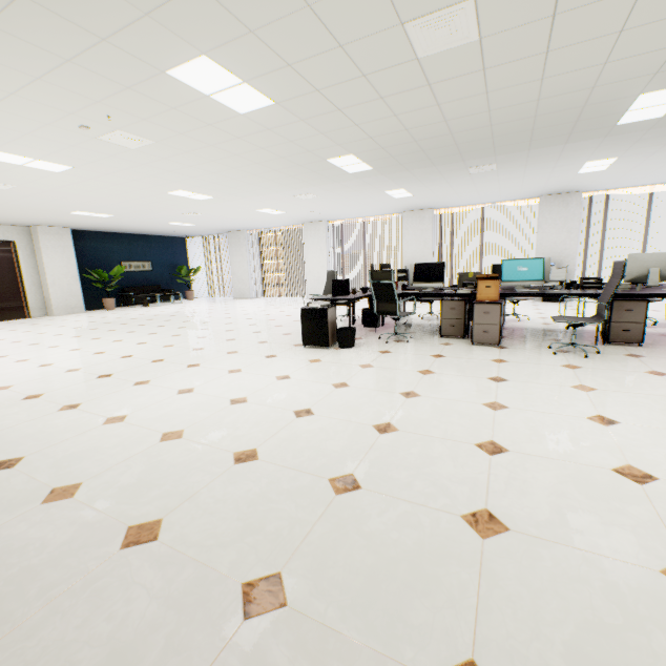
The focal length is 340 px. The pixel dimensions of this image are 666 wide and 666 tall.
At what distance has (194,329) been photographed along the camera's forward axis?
764 centimetres

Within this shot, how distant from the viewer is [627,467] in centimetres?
201

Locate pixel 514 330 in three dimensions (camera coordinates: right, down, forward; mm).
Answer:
(3258, -50, 6043)

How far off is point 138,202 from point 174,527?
865 centimetres

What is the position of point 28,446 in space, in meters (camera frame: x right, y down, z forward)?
(-2.32, 0.87, 2.57)

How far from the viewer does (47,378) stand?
14.2ft

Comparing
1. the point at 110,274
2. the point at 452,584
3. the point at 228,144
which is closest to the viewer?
the point at 452,584

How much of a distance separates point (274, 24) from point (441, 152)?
3.79 meters

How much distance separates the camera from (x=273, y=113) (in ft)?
12.6

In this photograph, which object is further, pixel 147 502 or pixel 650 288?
pixel 650 288

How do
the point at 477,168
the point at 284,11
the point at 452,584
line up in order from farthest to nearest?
the point at 477,168
the point at 284,11
the point at 452,584

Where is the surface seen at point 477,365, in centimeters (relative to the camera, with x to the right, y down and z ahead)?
(177, 39, 412)

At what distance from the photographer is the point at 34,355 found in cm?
568

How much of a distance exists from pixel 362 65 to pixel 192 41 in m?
1.42

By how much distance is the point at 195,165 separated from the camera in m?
5.57

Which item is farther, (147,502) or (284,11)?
(284,11)

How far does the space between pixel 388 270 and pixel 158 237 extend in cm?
1385

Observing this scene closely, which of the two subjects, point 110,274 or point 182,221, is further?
point 110,274

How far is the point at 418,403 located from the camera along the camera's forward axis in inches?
120

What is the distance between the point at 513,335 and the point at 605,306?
1650mm

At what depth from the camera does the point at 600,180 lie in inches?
312

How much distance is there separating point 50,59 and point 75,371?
356 cm

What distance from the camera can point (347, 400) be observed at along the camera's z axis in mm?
3196
